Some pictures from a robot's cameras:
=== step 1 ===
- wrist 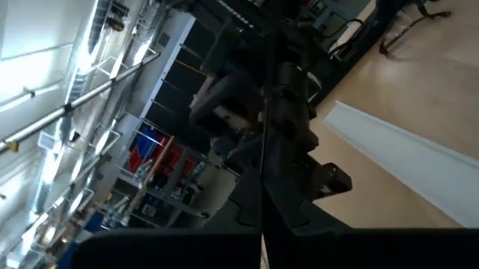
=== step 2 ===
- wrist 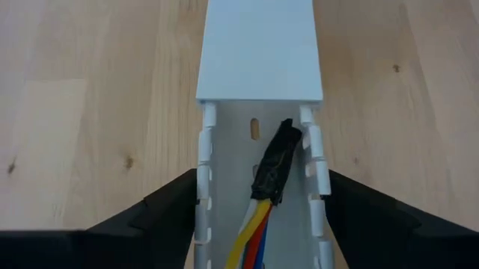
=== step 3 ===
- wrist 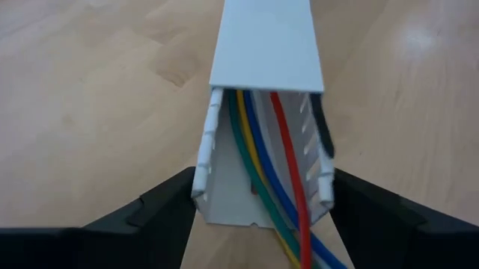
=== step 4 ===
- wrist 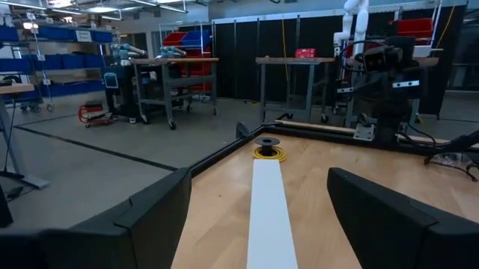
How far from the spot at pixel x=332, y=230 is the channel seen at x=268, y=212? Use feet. About 0.4 feet.
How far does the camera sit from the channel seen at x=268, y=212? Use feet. About 0.9 feet.
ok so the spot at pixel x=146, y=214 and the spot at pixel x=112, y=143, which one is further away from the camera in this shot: The spot at pixel x=112, y=143.
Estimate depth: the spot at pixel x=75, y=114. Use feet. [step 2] About 0.5 feet.
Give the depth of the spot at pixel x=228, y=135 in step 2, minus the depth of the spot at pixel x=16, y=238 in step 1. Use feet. -13.6 feet.
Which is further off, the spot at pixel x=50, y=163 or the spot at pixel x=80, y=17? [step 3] The spot at pixel x=80, y=17.
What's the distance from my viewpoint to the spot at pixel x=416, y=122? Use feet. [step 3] About 0.5 feet.
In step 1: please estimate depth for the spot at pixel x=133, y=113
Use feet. About 16.6 feet.
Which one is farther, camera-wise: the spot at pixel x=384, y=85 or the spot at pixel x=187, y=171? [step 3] The spot at pixel x=384, y=85.
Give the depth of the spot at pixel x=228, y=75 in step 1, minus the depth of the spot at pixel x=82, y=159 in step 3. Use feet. 0.2 feet.
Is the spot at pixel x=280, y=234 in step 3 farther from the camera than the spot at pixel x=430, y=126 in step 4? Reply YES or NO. NO.
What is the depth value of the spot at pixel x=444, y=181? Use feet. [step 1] About 0.7 feet.
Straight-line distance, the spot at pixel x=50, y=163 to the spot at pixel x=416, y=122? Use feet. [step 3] About 0.7 feet.
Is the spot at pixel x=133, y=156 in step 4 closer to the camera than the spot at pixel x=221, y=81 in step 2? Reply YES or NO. NO.
